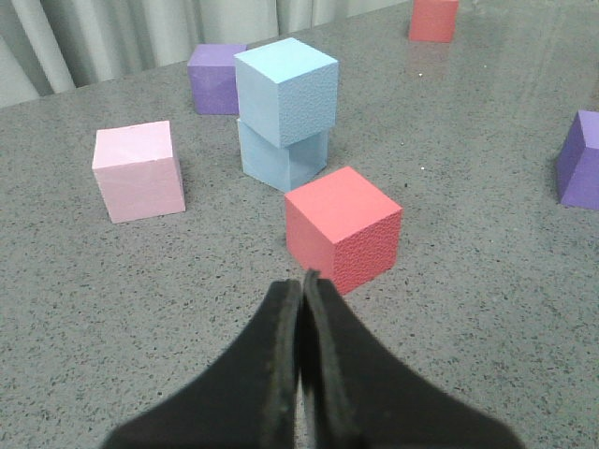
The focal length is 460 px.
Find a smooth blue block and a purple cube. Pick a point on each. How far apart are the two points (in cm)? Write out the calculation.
Smooth blue block: at (287, 79), depth ≈ 33.7 cm
Purple cube: at (211, 65), depth ≈ 49.9 cm
Offset across the image ≈ 10.5 cm
Depth offset = 49.9 - 33.7 = 16.2 cm
Distance = √(offset across the image² + depth offset²) = √(10.5² + 16.2²) = 19.3 cm
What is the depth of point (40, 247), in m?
0.381
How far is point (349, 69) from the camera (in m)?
0.623
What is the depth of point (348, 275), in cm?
32.3
